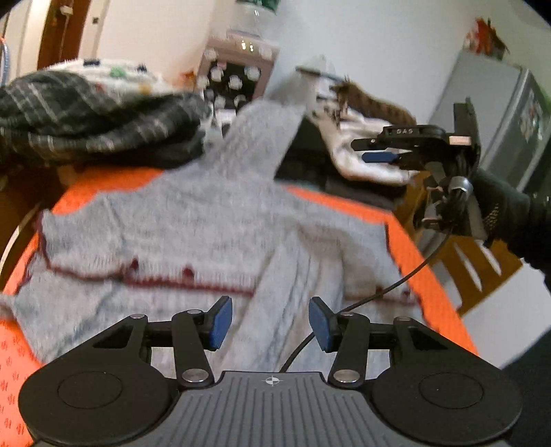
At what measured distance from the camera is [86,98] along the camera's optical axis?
0.292 meters

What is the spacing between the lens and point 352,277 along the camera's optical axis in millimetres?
404

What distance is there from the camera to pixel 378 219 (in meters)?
0.651

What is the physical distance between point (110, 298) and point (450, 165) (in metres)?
0.433

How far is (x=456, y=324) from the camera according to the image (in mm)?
423

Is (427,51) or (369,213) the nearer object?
(369,213)

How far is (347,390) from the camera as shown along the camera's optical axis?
0.180 feet

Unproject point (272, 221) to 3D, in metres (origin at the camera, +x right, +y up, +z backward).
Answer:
(-0.001, 0.033, -0.455)

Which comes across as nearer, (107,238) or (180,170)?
(107,238)

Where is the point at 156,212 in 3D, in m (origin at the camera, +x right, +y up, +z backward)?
(-0.175, 0.042, -0.359)

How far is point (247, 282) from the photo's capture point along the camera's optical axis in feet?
1.069

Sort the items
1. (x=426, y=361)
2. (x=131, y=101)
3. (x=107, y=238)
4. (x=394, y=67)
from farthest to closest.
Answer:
1. (x=394, y=67)
2. (x=131, y=101)
3. (x=107, y=238)
4. (x=426, y=361)

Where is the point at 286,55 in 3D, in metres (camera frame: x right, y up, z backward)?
(0.061, 0.863, -0.981)

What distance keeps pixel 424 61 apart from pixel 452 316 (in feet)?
4.729

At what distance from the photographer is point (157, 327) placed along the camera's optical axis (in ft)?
0.279

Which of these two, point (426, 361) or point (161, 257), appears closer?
point (426, 361)

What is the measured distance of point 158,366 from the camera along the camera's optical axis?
0.687ft

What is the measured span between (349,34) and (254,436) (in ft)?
4.685

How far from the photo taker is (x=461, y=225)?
0.855ft

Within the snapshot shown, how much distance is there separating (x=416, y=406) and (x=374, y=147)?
34.3 centimetres

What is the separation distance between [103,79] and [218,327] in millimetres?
488

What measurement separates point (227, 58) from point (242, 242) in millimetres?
783

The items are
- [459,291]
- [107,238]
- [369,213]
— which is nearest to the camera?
[107,238]
